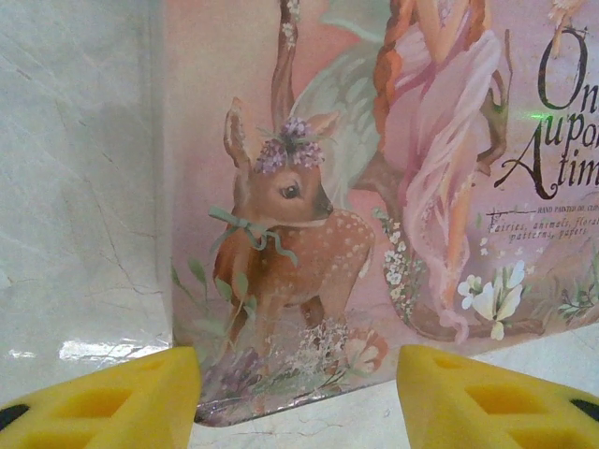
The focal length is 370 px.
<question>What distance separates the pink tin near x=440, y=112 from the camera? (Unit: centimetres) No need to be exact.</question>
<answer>Roughly 11 centimetres.</answer>
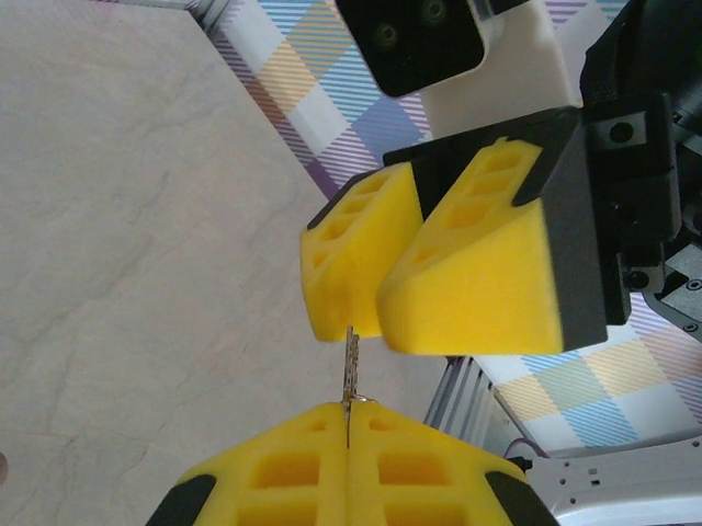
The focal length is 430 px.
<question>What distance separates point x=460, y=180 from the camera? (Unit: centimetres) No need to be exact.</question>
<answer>Roughly 11 centimetres.</answer>
